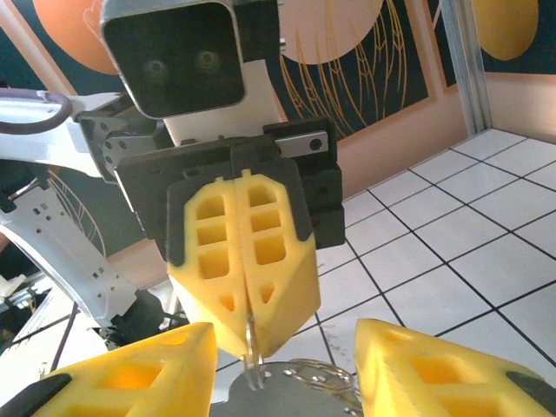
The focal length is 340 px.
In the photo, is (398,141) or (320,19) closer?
(320,19)

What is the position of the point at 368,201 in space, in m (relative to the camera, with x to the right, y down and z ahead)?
(0.191, -0.021, 0.718)

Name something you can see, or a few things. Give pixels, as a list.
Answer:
- grey metal tag [300, 400]
- ring [253, 347]

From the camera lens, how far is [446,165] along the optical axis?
69.9 cm

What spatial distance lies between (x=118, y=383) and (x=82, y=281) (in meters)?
0.432

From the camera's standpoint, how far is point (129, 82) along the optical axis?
0.397 ft

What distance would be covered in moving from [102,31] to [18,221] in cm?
38.3

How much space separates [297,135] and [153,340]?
0.115 m

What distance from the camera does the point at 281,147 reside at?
0.539ft

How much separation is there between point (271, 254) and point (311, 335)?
0.403 metres

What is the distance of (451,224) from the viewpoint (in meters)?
0.548

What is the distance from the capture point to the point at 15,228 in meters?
0.392

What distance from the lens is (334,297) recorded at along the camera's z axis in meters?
0.530

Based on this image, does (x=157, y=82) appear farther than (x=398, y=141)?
No

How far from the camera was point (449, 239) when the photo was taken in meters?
0.522

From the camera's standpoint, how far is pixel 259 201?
0.440ft

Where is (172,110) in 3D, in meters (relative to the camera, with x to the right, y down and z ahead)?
(-0.041, -0.040, 0.134)
